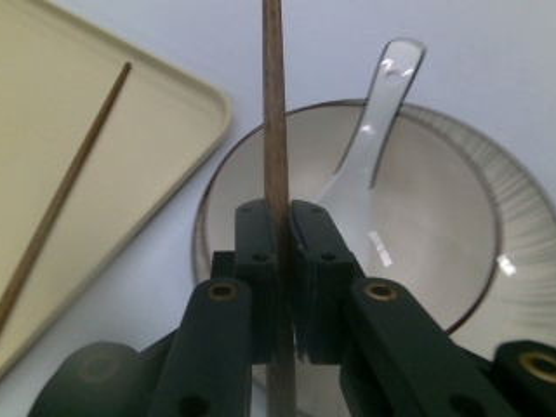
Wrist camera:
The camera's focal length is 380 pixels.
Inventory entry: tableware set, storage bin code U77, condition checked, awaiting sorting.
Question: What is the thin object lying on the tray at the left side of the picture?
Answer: It is a brown wooden chopstick.

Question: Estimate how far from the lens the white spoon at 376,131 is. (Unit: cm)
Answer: 17.5

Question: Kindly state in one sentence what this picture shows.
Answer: The picture shows a gripper grasping a wooden chopstick over a clear bowl with a spoon in it, beside a tray holding another chopstick.

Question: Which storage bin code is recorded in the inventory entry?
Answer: U77

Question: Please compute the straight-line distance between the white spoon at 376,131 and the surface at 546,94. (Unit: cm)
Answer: 17.6

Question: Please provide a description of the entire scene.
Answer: A dark robotic gripper holds a brown wooden chopstick above a transparent bowl that contains a clear spoon. To the left, a second brown chopstick rests on a cream-coloured tray. The items are set on a pale, plain surface.

